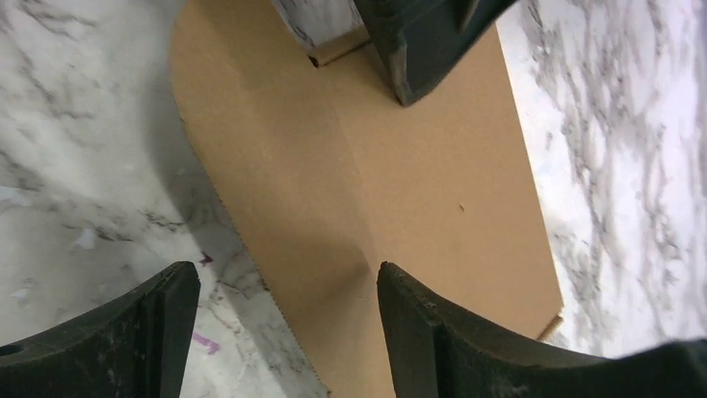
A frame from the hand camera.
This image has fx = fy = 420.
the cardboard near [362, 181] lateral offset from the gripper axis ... 2.7cm to the right.
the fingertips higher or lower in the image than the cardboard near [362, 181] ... Lower.
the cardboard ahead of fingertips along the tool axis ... 2.4cm.
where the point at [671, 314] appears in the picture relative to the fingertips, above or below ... Below.
